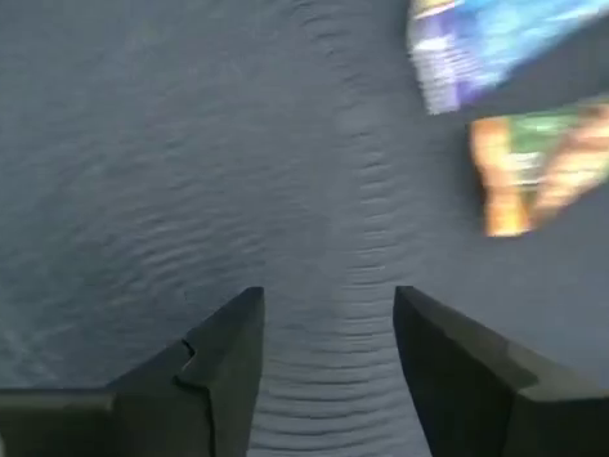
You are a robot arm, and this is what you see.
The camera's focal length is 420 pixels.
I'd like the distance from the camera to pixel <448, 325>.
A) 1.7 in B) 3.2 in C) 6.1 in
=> B
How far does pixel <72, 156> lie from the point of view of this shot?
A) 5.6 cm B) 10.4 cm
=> B
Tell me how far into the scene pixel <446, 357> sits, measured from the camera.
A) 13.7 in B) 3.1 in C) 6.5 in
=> B
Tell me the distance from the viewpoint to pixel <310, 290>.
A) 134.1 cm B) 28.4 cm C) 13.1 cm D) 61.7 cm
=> C
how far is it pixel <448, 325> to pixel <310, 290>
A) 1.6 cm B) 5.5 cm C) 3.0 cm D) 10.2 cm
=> B
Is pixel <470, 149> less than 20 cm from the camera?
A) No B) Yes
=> B
